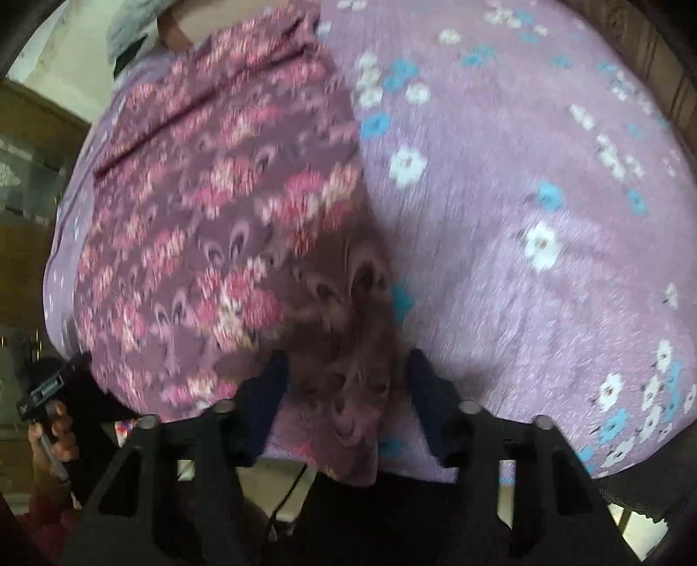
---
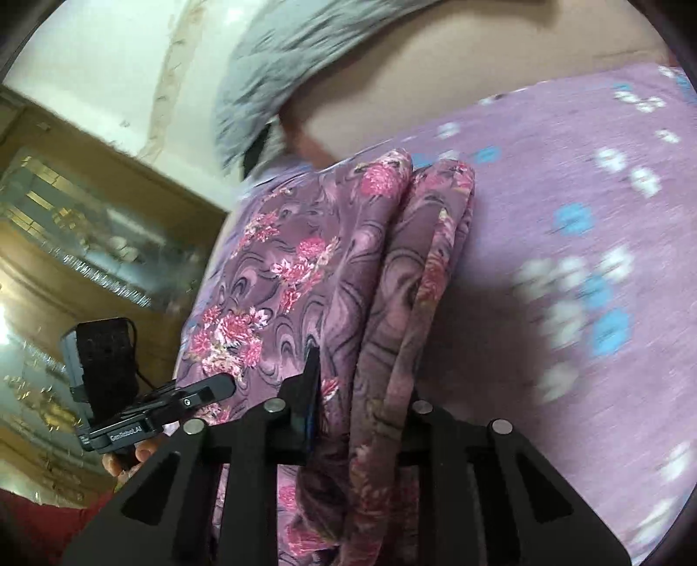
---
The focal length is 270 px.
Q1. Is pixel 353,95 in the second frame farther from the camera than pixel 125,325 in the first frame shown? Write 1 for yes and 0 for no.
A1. 1

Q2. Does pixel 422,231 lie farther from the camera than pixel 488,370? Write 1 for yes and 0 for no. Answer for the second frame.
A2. 0

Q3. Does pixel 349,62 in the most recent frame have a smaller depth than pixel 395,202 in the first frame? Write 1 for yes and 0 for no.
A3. 0

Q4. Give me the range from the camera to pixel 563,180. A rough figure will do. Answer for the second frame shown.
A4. 5 inches

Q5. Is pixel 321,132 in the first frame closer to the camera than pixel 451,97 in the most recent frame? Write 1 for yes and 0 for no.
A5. 1

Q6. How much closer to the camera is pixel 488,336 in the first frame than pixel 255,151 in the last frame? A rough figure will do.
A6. 23 inches

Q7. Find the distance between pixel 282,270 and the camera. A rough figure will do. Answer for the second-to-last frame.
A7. 7 inches

